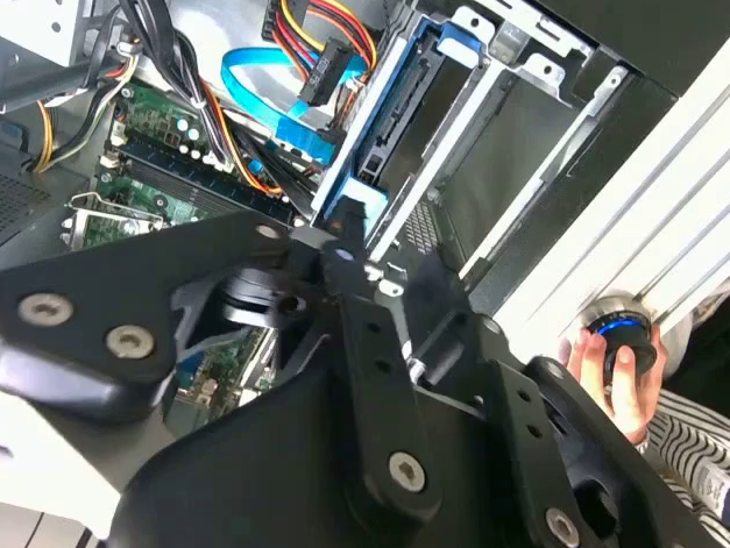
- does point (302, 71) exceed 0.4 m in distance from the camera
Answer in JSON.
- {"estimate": false}
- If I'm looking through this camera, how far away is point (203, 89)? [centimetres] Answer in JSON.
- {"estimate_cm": 27.2}
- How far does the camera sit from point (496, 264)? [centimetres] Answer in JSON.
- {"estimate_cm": 21.8}
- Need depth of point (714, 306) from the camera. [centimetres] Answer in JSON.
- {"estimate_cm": 67.7}
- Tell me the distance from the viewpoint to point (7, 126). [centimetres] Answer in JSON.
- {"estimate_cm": 34.2}
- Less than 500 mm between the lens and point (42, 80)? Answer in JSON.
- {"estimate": true}
